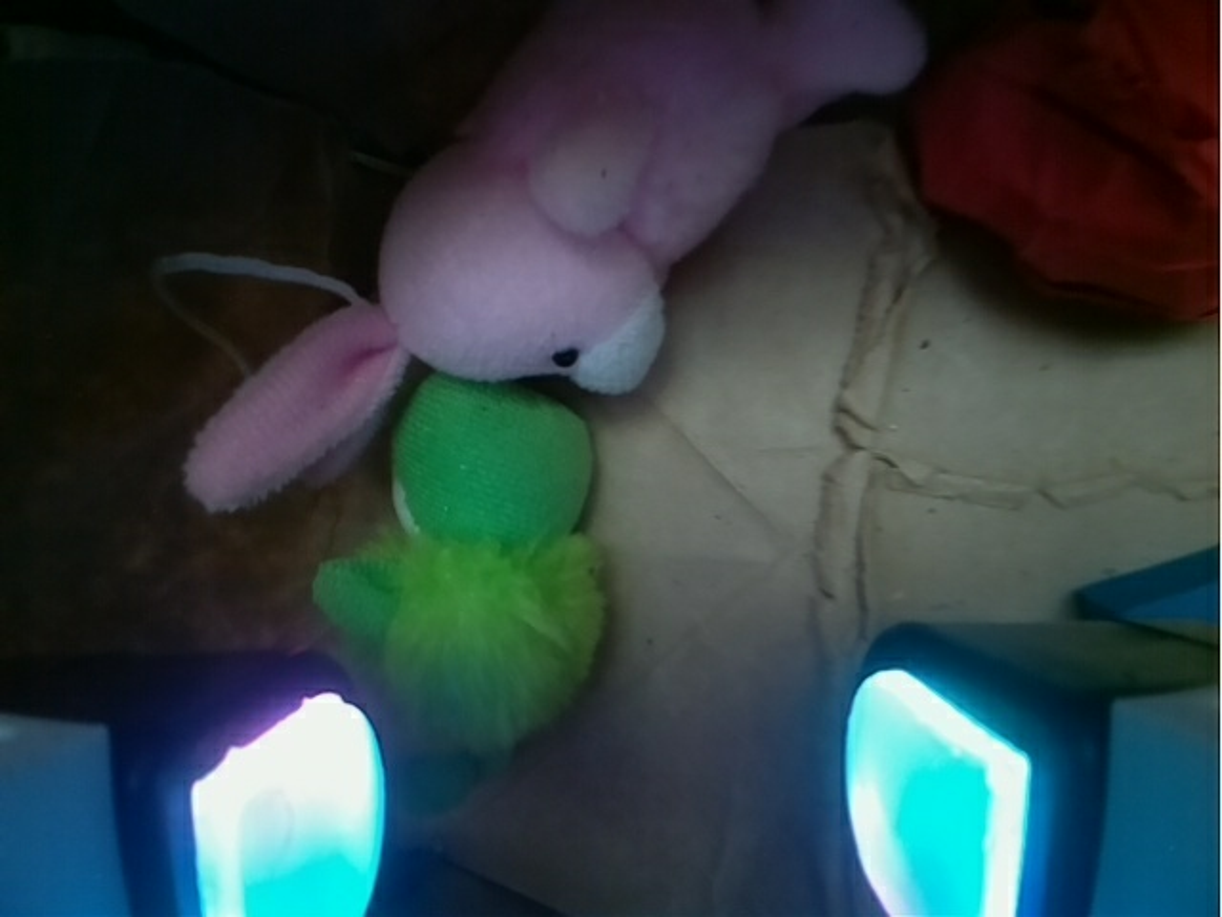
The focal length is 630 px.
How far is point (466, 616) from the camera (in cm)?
9.8
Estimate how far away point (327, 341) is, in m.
0.09
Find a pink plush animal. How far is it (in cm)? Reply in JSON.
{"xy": [638, 113], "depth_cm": 7.9}
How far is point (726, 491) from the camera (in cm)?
12.2
